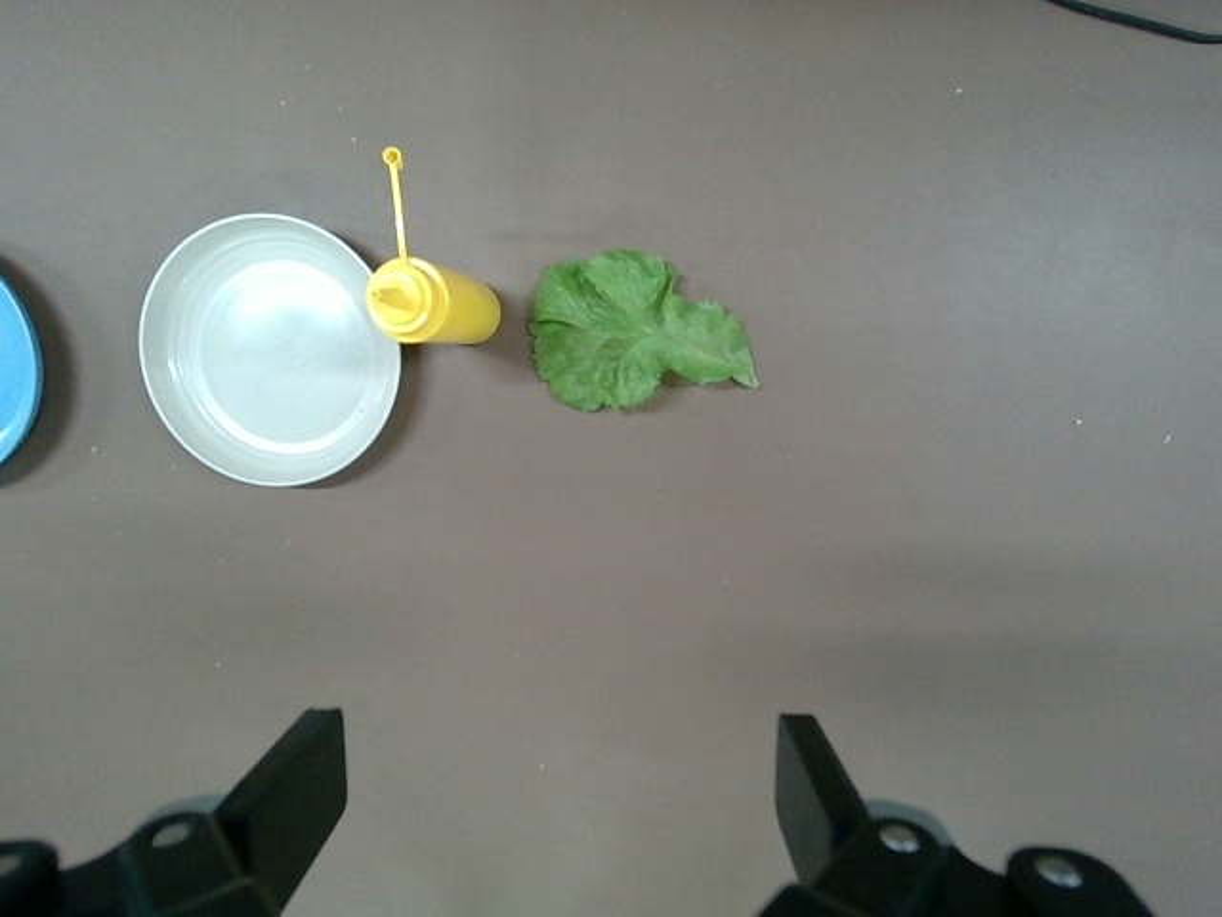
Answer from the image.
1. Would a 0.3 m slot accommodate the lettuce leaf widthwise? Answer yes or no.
Yes
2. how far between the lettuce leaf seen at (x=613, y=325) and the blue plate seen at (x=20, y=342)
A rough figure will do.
0.45 m
